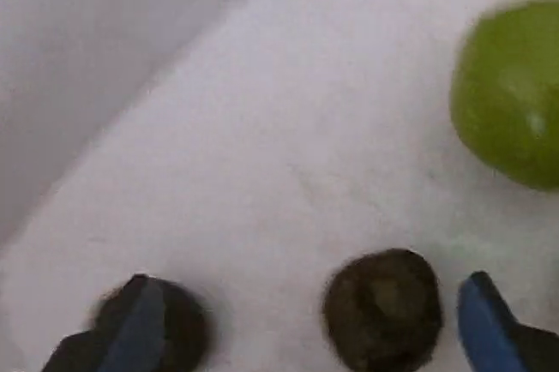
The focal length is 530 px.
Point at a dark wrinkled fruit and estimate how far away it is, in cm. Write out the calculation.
Pixel: (382, 308)
Endpoints: (325, 329), (440, 304)
Apparent size = √((440 − 325)² + (329 − 304)²) = 118 px
True size ≈ 3.4 cm
Distance = focal length × true size ÷ apparent size = 530 × 3.4 ÷ 118 = 15.3 cm
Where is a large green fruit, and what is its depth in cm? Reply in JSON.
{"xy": [549, 95], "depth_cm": 12.7}
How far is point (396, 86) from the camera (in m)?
0.190
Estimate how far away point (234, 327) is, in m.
0.180
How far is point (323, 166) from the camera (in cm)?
18.8
